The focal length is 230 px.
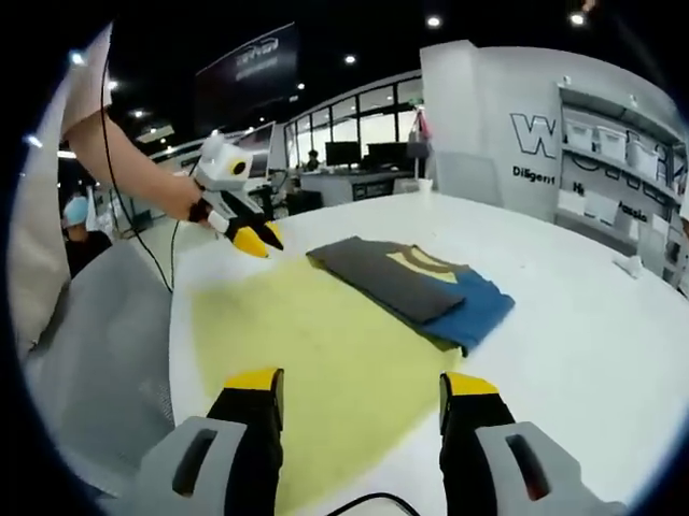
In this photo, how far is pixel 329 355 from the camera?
23.6 centimetres

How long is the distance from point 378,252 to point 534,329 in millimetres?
320

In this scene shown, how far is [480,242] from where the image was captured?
501mm

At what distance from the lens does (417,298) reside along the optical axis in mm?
313

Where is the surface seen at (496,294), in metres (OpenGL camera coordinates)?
(0.209, -0.037, -0.297)

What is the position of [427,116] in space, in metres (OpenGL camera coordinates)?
(0.861, 1.881, -2.244)

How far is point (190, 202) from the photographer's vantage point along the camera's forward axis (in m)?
0.26

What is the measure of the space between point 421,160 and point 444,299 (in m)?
2.71

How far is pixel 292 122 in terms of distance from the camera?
528.0 centimetres

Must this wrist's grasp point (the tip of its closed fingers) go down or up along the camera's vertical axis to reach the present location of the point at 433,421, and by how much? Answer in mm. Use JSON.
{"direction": "down", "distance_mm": 76}

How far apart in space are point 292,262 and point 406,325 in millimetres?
270

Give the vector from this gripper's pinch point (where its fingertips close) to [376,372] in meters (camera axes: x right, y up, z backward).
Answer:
(0.007, -0.049, -0.086)

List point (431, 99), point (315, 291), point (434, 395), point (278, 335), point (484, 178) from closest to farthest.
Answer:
point (434, 395) → point (278, 335) → point (315, 291) → point (484, 178) → point (431, 99)

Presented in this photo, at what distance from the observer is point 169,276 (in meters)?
0.42

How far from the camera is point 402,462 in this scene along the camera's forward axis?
0.13 meters

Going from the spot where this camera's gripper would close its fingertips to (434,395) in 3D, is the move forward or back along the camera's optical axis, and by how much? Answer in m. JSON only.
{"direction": "forward", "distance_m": 0.054}

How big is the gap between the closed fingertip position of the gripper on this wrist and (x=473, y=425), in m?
0.07

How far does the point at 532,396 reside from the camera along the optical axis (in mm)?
152

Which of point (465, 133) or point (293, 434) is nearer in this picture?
point (293, 434)

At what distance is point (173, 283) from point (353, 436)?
1.622 feet

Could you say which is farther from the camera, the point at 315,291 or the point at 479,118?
the point at 479,118

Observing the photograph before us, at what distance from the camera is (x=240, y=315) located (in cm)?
29.9

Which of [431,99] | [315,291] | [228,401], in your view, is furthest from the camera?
[431,99]

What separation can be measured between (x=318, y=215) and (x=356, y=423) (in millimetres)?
695

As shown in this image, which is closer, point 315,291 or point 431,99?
point 315,291

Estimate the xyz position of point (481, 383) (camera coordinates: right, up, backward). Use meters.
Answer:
(0.057, -0.052, -0.084)

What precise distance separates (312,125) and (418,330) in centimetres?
623.3
